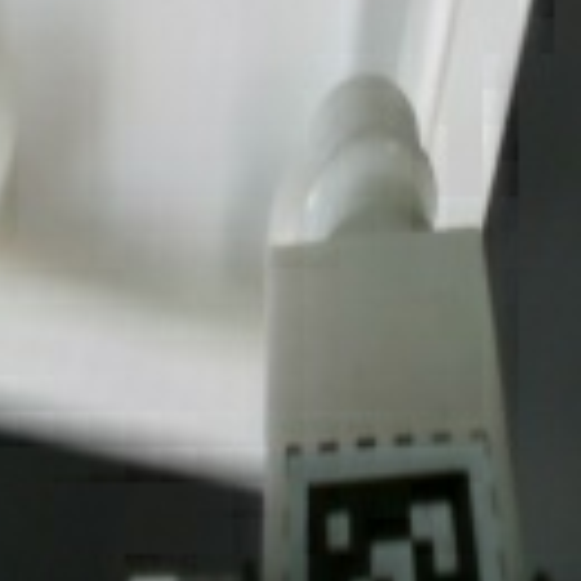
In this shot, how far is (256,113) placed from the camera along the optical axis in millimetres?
235

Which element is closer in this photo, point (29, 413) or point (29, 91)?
point (29, 91)

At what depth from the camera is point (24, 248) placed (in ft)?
0.800

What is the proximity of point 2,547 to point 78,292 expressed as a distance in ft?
0.219

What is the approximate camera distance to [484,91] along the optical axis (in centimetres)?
22.6

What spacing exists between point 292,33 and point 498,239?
0.279 feet

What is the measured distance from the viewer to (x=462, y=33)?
22.1 cm

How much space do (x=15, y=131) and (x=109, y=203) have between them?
0.031m

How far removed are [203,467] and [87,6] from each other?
100 millimetres

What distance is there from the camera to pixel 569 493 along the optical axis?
27.7cm

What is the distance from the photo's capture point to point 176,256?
0.807ft

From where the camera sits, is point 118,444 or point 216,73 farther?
point 118,444

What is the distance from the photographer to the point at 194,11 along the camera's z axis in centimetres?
22.7

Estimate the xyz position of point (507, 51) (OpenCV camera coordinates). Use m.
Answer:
(0.071, -0.044, 0.225)

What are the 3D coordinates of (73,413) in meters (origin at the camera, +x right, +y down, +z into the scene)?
(-0.076, 0.024, 0.258)

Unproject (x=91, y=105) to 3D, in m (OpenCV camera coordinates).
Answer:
(-0.064, -0.034, 0.233)

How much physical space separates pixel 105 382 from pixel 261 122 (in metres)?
0.077

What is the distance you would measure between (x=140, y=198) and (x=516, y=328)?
138 mm

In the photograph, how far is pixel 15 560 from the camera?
10.76 inches

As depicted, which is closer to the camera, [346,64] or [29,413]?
[346,64]

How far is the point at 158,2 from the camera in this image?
0.742ft
